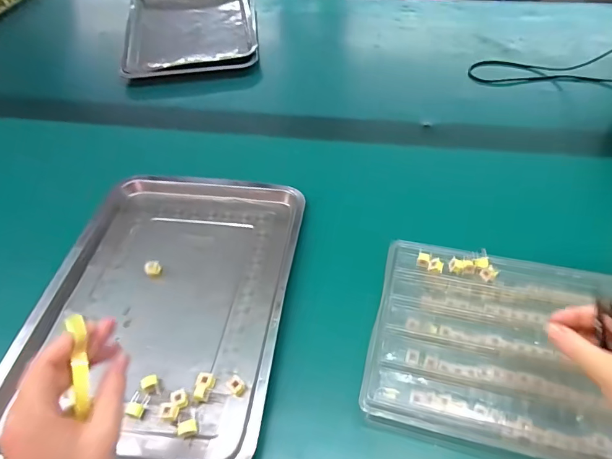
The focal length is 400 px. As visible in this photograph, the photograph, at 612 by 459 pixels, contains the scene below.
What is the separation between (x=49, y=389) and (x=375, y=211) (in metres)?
0.829

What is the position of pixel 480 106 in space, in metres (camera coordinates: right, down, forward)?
(0.417, -0.292, 0.908)

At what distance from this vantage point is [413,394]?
15.47 inches

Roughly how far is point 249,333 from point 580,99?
2.715 ft

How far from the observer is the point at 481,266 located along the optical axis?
17.65 inches

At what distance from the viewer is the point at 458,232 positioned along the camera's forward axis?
98.4cm

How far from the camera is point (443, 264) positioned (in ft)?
1.500

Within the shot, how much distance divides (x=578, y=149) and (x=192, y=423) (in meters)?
0.898

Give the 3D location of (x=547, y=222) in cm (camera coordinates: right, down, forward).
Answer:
(56.7, -1.7, 87.6)

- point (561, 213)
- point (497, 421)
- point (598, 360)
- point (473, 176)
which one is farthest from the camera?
point (473, 176)

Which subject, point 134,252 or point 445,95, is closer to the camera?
point 134,252

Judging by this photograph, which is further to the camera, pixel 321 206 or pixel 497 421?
pixel 321 206

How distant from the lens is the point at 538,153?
872mm

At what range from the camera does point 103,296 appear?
524mm

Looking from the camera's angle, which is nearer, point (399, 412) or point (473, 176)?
point (399, 412)

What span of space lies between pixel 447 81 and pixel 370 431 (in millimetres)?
798

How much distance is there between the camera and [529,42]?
842mm

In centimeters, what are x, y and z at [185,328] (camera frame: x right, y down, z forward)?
(-14.2, 11.8, 48.8)

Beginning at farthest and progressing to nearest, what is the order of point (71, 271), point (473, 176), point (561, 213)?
point (473, 176) → point (561, 213) → point (71, 271)

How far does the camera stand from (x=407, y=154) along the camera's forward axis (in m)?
0.989

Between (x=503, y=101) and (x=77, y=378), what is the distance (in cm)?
94.7

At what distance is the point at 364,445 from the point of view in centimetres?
40.7

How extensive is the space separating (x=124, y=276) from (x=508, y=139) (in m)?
0.850
